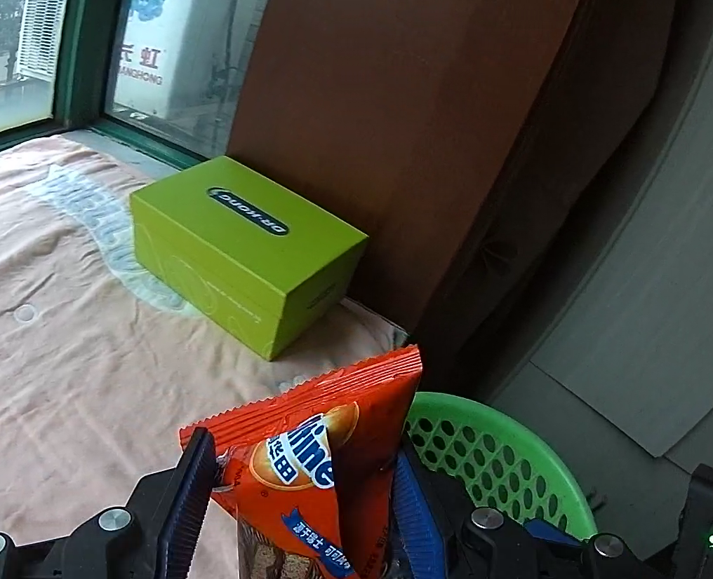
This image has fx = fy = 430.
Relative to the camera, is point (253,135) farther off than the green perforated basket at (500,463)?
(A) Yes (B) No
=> A
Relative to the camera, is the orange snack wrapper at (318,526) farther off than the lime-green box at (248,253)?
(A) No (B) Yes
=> A
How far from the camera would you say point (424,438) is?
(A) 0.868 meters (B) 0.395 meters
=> B
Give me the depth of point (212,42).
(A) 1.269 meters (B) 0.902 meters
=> B
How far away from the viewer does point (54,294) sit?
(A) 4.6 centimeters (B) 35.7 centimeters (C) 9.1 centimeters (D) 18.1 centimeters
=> B
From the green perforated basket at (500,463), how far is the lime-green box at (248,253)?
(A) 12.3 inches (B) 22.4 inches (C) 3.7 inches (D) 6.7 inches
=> A
